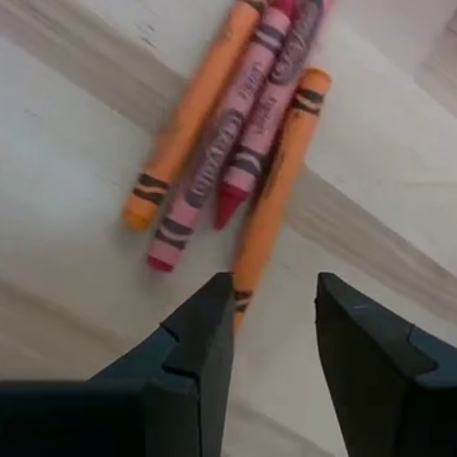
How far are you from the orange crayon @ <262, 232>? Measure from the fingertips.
22 millimetres.

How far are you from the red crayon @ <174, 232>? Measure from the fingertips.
35 millimetres.

